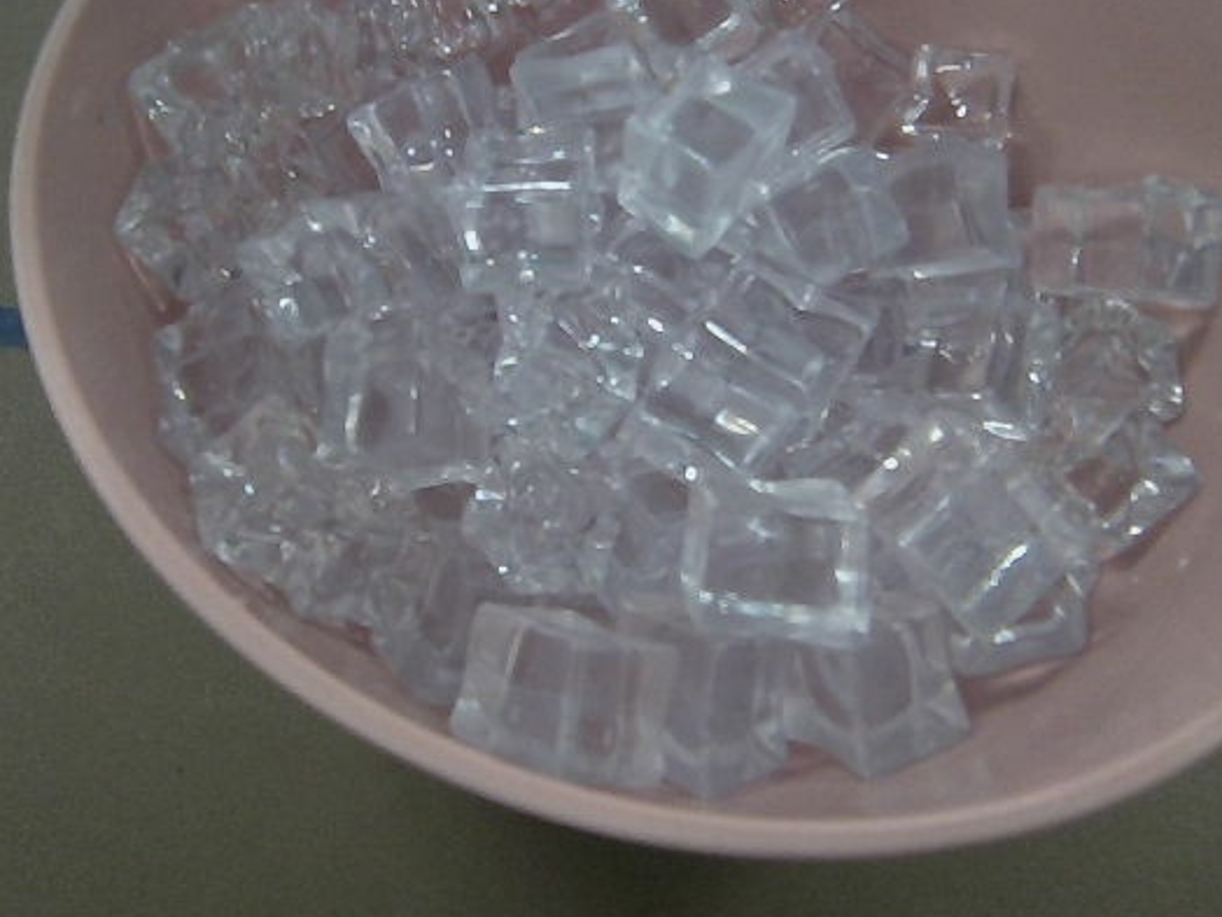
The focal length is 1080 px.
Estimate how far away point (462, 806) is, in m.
0.202
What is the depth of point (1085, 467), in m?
0.179
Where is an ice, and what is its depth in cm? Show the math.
Pixel: (565, 694)
Edge pixels: (464, 669), (664, 717)
Span in pixels = √((664 - 464)² + (717 - 669)²) = 206 px
True span ≈ 2.9 cm
Distance = focal length × true span / span in pixels = 1080 × 2.9 / 206 = 15.2 cm
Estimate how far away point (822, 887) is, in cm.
19.9
